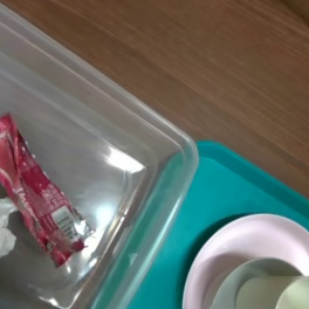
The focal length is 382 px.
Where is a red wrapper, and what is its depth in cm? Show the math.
Position in the image: (29, 189)
Edge pixels: (14, 203), (48, 179)
Span in pixels = √((48 - 14)² + (203 - 179)²) = 42 px
Actual span ≈ 3.6 cm
Distance = focal length · actual span / span in pixels = 382 · 3.6 / 42 = 32.7 cm
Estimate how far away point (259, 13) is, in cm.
44.5
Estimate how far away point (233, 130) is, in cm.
42.6
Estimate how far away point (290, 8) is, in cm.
46.7
